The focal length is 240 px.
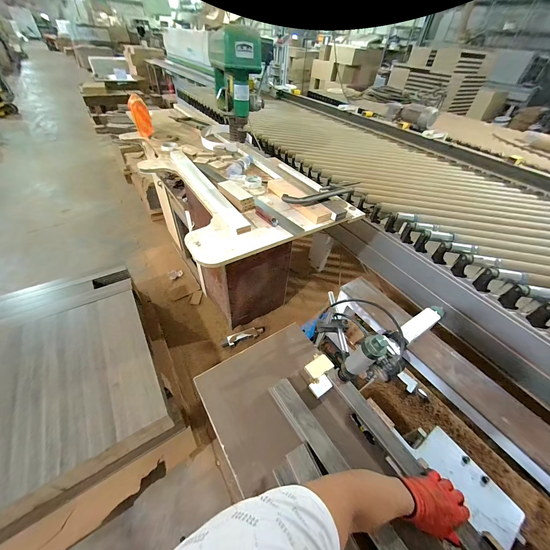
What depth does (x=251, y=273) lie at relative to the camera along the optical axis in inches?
58.95

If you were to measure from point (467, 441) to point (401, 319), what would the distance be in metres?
0.473

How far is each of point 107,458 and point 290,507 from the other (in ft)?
3.597

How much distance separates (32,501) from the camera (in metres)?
0.835

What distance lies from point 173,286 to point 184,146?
43.09 inches

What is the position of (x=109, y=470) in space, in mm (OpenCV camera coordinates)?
(-672, 797, 963)

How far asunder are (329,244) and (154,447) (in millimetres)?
1749

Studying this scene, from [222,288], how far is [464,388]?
1.160 metres

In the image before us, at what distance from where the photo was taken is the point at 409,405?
2.995 ft

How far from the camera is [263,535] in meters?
0.177

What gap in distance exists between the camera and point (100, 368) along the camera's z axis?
3.560 feet

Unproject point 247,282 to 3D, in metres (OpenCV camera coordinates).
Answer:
(-0.177, 0.047, 1.513)

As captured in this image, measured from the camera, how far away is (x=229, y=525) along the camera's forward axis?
0.175m

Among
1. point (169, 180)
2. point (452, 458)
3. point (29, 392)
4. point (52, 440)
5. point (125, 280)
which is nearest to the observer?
point (452, 458)

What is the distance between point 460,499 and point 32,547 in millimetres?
1479

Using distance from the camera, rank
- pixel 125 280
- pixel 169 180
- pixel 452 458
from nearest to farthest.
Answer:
pixel 452 458
pixel 125 280
pixel 169 180

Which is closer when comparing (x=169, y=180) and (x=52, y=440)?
(x=52, y=440)

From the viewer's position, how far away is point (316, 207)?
988 mm

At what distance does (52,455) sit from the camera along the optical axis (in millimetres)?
867

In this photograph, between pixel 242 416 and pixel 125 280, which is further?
pixel 125 280

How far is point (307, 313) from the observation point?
1819mm

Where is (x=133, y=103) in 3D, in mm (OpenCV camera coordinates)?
(-863, -1045, 1437)

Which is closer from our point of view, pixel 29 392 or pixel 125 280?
pixel 29 392
